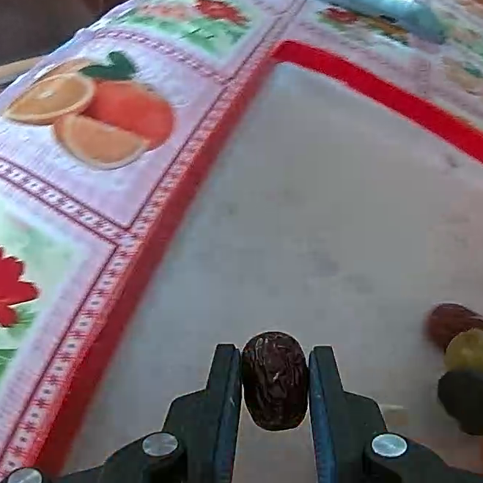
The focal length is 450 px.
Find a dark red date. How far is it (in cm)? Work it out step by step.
Location: (273, 366)
Endpoints: (274, 331), (274, 430)
Span in the image = 430 - 331 = 99 px
Physical span ≈ 2.7 cm
Depth = focal length * physical span / span in the image = 450 * 2.7 / 99 = 12.3 cm
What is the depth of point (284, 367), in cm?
11.3
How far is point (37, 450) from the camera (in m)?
0.096
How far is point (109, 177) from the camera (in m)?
0.181
